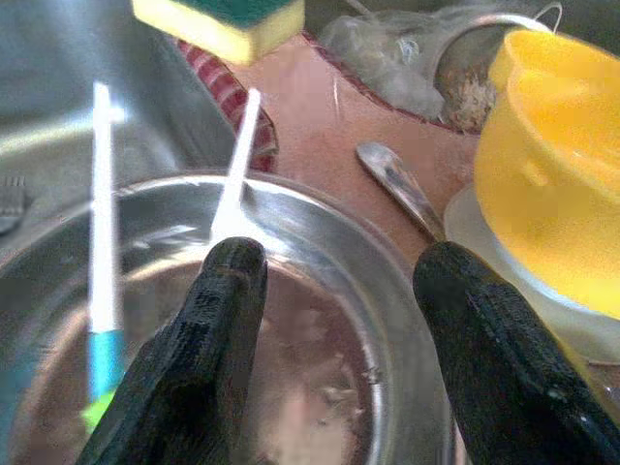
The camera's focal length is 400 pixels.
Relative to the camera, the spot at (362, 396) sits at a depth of 131 mm.
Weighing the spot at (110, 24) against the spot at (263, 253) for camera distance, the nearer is the spot at (263, 253).
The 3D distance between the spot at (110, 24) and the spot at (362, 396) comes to 359 mm.
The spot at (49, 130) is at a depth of 385 mm.
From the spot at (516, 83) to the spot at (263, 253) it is 101 mm.
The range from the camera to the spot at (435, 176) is 199 mm.
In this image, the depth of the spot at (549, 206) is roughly 107 mm.
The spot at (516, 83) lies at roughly 129 mm from the camera.
